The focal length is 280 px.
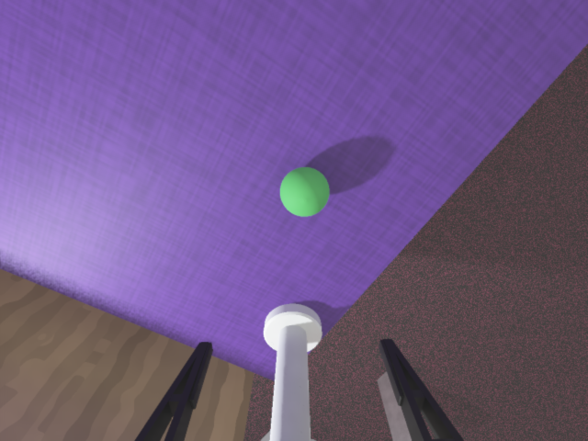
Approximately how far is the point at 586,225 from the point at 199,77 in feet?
5.702

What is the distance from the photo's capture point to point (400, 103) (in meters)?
0.313

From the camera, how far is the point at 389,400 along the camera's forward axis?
158.8 centimetres

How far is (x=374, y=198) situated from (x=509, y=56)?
0.197 m

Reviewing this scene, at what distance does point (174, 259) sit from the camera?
1.325ft

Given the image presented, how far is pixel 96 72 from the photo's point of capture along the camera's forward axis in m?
0.304

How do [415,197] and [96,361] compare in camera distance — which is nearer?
[415,197]

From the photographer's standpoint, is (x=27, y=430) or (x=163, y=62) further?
(x=27, y=430)

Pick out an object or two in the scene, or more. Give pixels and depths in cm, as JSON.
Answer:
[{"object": "ball", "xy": [304, 191], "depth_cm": 30.0}]

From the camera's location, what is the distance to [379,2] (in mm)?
275

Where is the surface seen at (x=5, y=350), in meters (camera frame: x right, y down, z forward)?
(-0.488, 0.220, 0.479)

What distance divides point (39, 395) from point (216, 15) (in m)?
0.615

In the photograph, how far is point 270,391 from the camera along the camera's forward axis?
1.810 m

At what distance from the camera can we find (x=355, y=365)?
5.559 feet

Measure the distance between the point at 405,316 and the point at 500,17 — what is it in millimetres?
1494

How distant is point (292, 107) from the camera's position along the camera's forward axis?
0.316 m

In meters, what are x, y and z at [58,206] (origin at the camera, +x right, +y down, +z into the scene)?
(-0.308, -0.019, 0.372)

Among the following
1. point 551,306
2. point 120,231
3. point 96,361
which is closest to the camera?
point 120,231
